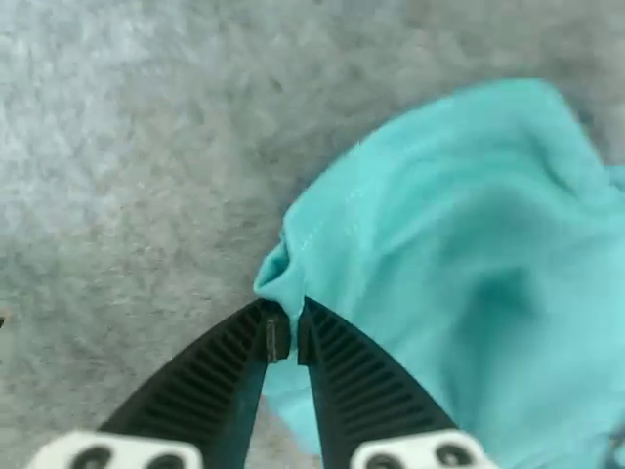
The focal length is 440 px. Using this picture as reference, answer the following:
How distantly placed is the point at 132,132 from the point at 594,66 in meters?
0.132

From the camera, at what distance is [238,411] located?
3.55 inches

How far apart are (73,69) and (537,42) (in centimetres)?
12.6

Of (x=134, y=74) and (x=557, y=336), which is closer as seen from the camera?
(x=134, y=74)

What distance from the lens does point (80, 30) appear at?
4.63 inches

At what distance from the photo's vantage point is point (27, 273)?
149 mm

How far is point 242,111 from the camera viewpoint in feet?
0.420

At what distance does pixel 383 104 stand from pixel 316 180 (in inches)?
1.16

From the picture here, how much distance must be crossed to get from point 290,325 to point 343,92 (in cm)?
6.9

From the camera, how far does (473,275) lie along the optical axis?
145 millimetres

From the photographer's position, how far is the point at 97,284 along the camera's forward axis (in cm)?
15.3

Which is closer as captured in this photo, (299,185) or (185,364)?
(185,364)

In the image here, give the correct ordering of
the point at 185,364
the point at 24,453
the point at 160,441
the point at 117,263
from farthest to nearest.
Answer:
the point at 24,453, the point at 117,263, the point at 185,364, the point at 160,441

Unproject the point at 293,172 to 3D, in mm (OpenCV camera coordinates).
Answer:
(-9, -19, 136)

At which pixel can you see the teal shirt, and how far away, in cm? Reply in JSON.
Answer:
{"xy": [469, 254], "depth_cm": 14.2}

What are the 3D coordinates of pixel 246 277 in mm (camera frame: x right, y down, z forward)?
(-27, 15, 154)

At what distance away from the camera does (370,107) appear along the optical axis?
127 millimetres

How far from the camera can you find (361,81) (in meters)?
0.124
